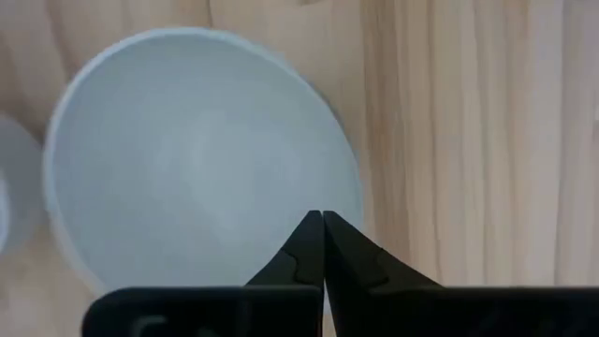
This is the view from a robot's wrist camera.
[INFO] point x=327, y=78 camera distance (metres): 0.244
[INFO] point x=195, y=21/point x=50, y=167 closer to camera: point x=50, y=167
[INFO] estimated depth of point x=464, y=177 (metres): 0.247
